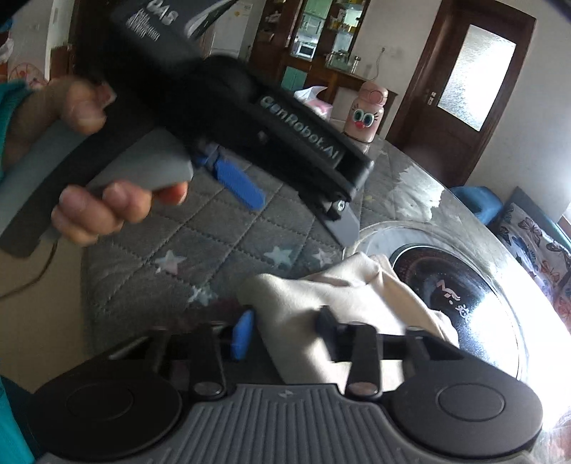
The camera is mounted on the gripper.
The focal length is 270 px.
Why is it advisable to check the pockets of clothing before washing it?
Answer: Items left in pockets, such as tissues or coins, can damage the laundry or the washing machine.
If I'm looking through this camera, how far away is the point at (127, 173) in millimetres? A rough figure will do. Say it as you would aloud.
Answer: One hundred five millimetres
What's the depth of the point at (383, 161) in this frame in millimetres? A rough figure will do. Say it as you would aloud.
Answer: Five hundred twenty-four millimetres
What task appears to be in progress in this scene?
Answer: Someone appears to be using a hand-held gripper to handle a piece of cloth on a quilted surface.
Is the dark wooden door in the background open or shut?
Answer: The dark wooden door appears to be shut.
In three-dimensional space, how far apart are the point at (383, 161) and the cream garment @ (342, 300) in millimetres? A rough figure will do. Say it as you would aloud.
Answer: Four hundred fifty-six millimetres
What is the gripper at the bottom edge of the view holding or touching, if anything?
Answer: A cream-coloured piece of cloth
Find the depth of the cream garment @ (342, 300). Answer in millimetres. A rough figure will do. Say it as you would aloud.
Answer: One hundred sixty-four millimetres
